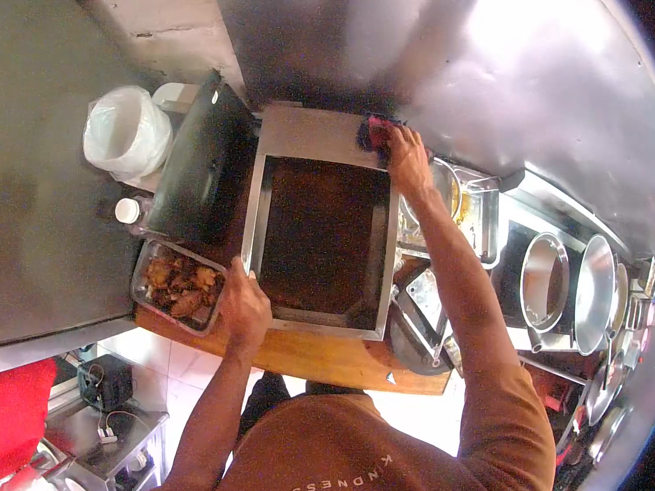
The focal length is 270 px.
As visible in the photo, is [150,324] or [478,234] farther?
[478,234]

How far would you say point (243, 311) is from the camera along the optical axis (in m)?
0.420

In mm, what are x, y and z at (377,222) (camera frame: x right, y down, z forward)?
(125, -56, 659)

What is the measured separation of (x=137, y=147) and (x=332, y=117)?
377 mm

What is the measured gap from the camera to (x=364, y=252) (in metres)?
0.659

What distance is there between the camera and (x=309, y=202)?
2.134ft

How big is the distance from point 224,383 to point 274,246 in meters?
0.353

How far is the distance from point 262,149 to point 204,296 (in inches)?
14.59

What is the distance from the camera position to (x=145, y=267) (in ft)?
1.898

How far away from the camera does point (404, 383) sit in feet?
2.125

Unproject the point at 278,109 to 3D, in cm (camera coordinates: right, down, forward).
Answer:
(-9.2, -27.8, 49.3)

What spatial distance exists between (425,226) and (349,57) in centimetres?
42.2

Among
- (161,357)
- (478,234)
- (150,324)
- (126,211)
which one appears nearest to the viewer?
(126,211)

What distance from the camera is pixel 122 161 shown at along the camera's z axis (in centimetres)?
30.9

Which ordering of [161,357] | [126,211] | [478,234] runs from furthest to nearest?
[161,357] → [478,234] → [126,211]

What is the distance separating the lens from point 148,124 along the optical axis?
31.7cm

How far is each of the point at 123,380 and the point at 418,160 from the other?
169.1 centimetres

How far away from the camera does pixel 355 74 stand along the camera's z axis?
522 mm

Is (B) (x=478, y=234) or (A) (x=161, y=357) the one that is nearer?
(B) (x=478, y=234)

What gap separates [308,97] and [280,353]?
60.3 centimetres

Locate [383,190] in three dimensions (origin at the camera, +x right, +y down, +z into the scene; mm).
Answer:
(142, -135, 659)

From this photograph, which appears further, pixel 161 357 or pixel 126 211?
pixel 161 357

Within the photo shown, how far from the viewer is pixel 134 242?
532mm
